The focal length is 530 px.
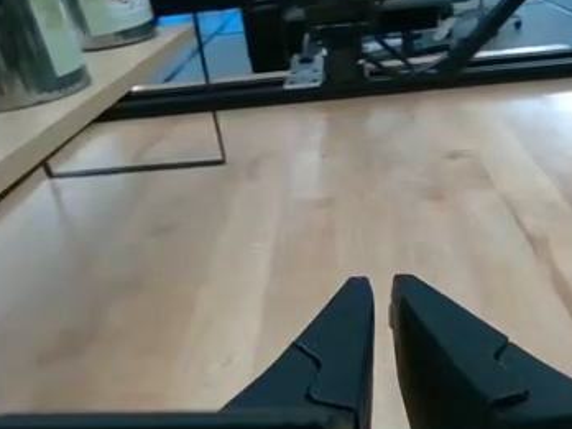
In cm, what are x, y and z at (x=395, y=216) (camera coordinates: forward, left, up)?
(43.0, -9.0, -0.1)

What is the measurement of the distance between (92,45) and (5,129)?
0.182 m

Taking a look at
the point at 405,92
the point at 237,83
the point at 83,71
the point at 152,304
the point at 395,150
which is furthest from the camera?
the point at 237,83

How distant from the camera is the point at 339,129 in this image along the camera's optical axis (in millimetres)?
623

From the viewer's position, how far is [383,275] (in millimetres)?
360

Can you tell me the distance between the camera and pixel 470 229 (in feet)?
1.298

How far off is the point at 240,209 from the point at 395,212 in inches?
5.41

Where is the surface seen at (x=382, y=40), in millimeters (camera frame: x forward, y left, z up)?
(733, -136, 245)

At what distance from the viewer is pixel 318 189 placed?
0.490m

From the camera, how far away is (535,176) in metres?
0.453

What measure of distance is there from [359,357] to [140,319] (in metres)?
0.309

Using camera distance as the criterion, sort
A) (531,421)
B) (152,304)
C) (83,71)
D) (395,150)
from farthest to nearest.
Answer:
(395,150) > (152,304) > (83,71) > (531,421)

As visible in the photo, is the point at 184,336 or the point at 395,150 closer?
the point at 184,336

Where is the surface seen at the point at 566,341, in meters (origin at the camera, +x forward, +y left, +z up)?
(0.280, -0.153, -0.069)

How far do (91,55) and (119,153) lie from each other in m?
0.238

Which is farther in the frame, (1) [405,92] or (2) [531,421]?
(1) [405,92]

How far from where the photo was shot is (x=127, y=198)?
21.08 inches

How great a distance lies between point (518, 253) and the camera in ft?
1.175

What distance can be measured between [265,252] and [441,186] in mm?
170

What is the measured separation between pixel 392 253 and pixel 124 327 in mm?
188

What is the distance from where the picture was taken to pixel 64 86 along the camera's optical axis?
32.0 centimetres

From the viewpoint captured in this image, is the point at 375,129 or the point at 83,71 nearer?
the point at 83,71

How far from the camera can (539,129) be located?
0.544 metres
